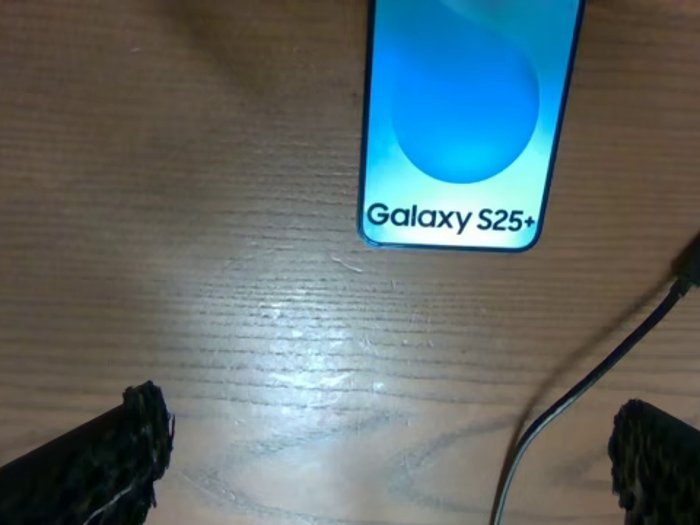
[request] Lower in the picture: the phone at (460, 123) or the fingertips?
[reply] the fingertips
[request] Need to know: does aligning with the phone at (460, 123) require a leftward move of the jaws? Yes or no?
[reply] no
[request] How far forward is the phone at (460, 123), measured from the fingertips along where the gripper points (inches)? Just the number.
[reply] 4.3
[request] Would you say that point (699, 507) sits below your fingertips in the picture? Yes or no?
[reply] yes
